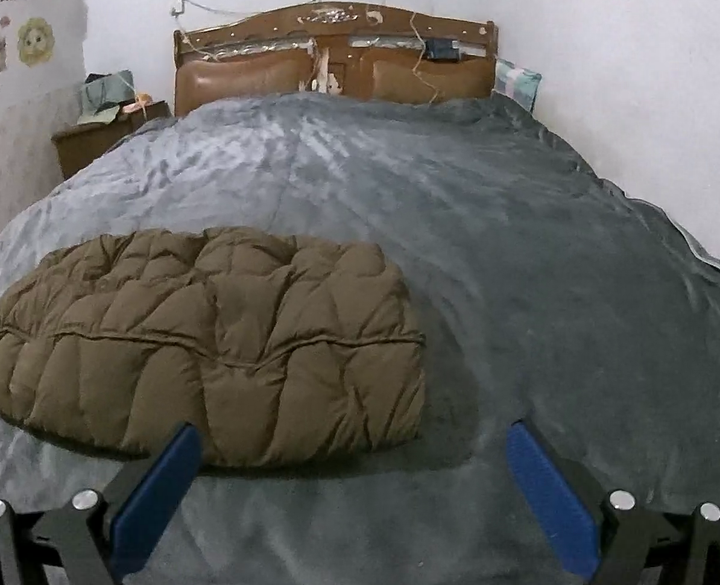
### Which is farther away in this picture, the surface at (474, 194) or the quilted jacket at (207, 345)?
surface at (474, 194)

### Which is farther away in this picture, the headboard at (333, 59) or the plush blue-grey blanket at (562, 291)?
headboard

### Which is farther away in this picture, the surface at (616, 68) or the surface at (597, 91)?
surface at (597, 91)

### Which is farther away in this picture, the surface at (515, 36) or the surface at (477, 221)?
surface at (515, 36)

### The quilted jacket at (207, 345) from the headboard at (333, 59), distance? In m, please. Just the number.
1.859

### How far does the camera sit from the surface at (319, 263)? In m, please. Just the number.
0.371

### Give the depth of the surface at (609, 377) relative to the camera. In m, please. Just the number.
0.358

